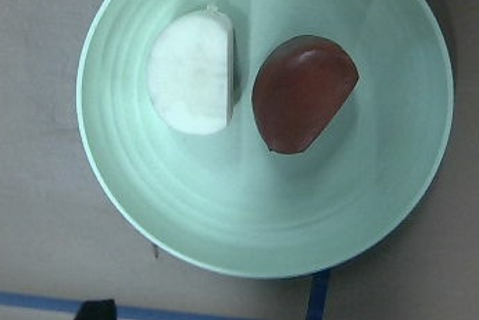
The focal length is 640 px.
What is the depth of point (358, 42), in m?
0.355
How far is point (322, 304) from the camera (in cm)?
40.3
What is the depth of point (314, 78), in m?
0.323
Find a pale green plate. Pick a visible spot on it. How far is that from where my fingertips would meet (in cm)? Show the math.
Where the fingertips would meet: at (309, 315), depth ≈ 16.0 cm
Pale green plate: at (245, 210), depth ≈ 38.0 cm
Forward = object depth - fingertip depth = 38.0 - 16.0 = 22.0 cm
Right of the fingertips ≈ -2.1 cm
Down from the fingertips ≈ 1.7 cm
Straight-line distance = sqrt(forward^2 + right^2 + down^2) = sqrt(22.0^2 + (-2.1)^2 + 1.7^2) = 22.2 cm
